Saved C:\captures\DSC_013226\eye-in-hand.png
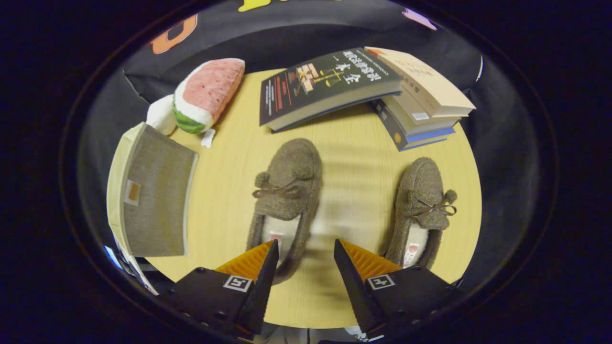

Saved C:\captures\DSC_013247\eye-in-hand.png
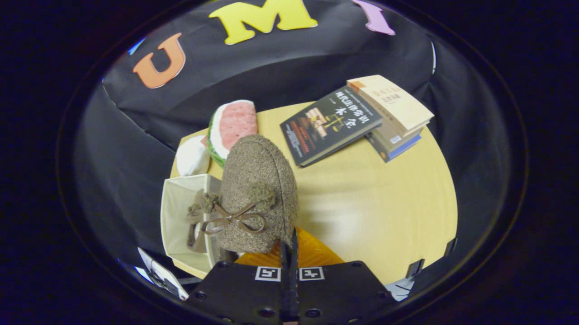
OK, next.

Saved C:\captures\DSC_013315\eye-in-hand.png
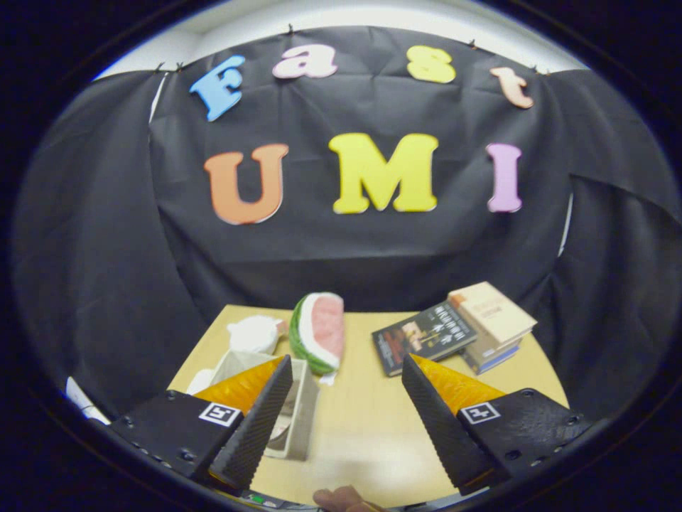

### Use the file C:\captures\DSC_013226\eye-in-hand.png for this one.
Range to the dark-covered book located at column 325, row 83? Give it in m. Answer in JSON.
{"answer_m": 0.225}

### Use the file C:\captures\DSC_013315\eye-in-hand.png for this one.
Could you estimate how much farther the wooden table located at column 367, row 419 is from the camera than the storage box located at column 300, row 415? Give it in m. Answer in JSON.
{"answer_m": 0.070}

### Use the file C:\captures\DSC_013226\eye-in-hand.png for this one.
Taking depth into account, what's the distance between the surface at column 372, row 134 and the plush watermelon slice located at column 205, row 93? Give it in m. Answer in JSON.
{"answer_m": 0.374}

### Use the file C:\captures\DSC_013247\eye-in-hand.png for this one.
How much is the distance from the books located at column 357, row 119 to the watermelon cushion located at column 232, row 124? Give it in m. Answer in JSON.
{"answer_m": 0.345}

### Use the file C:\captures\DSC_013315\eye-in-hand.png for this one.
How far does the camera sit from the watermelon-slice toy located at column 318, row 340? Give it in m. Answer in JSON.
{"answer_m": 0.535}

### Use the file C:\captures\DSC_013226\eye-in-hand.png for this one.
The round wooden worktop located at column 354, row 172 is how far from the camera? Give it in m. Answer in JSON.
{"answer_m": 0.256}

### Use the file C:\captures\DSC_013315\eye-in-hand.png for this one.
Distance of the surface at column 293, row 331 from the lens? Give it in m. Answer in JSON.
{"answer_m": 0.549}

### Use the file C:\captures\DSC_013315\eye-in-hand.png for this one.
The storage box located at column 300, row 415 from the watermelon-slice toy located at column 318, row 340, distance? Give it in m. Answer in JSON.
{"answer_m": 0.236}

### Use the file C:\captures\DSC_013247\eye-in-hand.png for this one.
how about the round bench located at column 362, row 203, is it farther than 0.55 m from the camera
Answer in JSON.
{"answer": false}

